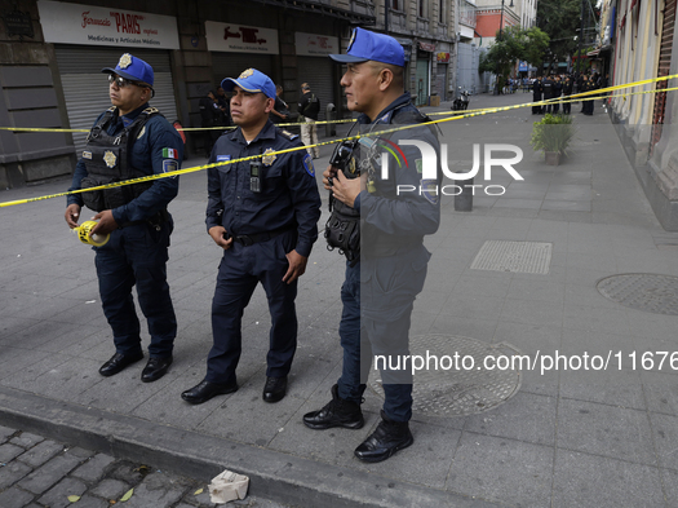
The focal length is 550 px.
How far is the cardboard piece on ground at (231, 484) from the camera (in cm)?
276.8
